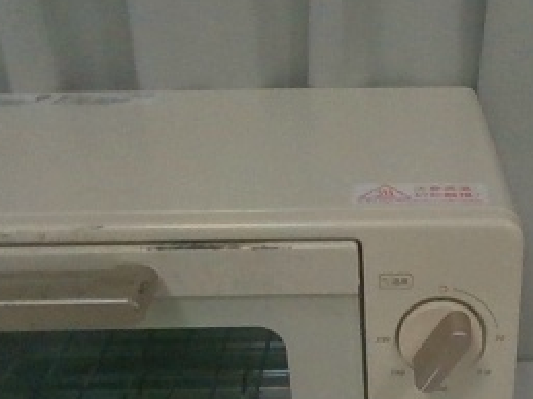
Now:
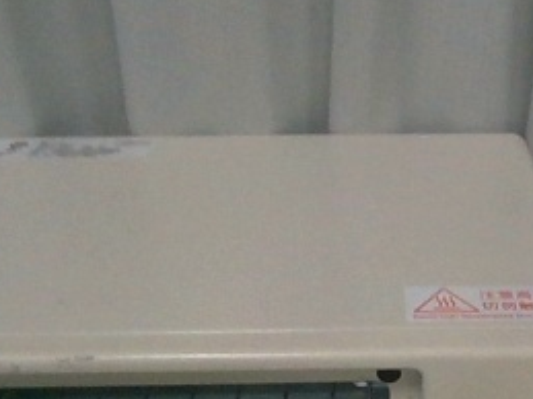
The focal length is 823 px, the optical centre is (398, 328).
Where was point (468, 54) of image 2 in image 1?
[425, 18]
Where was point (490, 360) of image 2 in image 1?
[416, 230]
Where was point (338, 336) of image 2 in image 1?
[296, 213]
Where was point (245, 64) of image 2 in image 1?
[236, 28]
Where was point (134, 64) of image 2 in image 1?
[142, 28]
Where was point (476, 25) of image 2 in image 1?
out of view
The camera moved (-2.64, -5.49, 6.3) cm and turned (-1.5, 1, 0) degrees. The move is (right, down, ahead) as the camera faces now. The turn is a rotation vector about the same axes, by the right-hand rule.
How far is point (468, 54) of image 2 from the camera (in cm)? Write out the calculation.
Match in image 1: (425, 18)
Lens distortion: small
Without the rotation = (425, 18) rotated by (1.5, -1, 0) degrees = (411, -7)
Shift in y = -7 − 54 = -61 px
Pixels from centre = -7 − 328 = -335 px
Depth = (focal length × move down − pixels from centre × move ahead) / shift = (823 × (-5.49) − (-335) × 6.3) / (-61) = (-4518.27 − (-2110.5)) / (-61) = -2407.77 / (-61) = 39.5 cm
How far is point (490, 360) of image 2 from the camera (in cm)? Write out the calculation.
Match in image 1: (416, 230)
Lens distortion: small
Without the rotation = (416, 230) rotated by (1.5, -1, 0) degrees = (402, 208)
Shift in y = 208 − 360 = -152 px
Pixels from centre = 208 − 328 = -120 px
Depth = (focal length × move down − pixels from centre × move ahead) / shift = (823 × (-5.49) − (-120) × 6.3) / (-152) = (-4518.27 − (-756)) / (-152) = -3762.27 / (-152) = 24.8 cm
